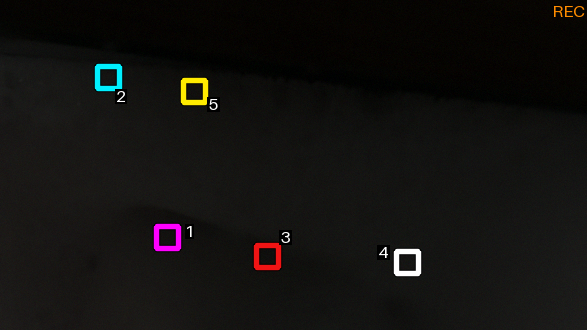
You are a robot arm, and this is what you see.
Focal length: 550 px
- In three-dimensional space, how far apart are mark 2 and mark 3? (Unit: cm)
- I get 3.8 cm.
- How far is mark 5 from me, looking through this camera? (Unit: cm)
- Maybe 8.6 cm.
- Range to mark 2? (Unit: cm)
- Mark 2 sits about 8.4 cm away.
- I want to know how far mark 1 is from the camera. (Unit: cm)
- Depth: 8.9 cm.
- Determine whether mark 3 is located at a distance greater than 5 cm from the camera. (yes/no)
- Yes.
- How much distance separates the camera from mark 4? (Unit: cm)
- Estimated at 9.7 cm.
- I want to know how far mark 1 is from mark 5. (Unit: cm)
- My estimate is 2.4 cm.
